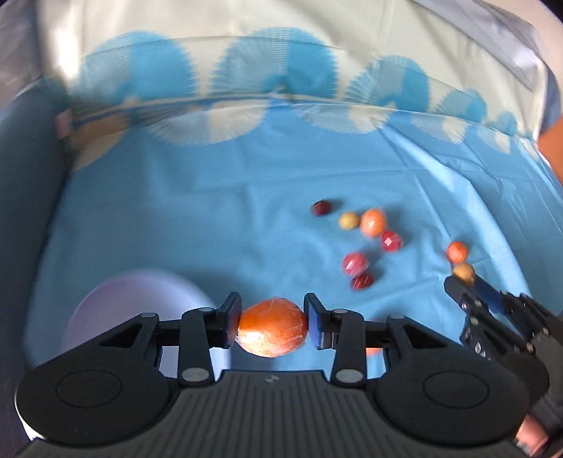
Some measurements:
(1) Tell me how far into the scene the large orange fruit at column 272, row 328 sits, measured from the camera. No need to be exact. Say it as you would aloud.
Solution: twelve centimetres
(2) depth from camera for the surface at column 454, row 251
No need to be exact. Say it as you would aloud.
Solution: thirty-four centimetres
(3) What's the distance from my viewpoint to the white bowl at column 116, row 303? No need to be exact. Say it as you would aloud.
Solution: twenty-six centimetres
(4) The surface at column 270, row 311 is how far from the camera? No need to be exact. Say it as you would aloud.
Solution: thirteen centimetres
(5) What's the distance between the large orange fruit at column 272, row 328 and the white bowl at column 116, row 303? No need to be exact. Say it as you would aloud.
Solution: twenty-four centimetres
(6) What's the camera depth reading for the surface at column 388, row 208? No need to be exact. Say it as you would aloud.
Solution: forty centimetres
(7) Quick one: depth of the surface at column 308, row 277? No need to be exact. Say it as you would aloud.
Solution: thirty-two centimetres
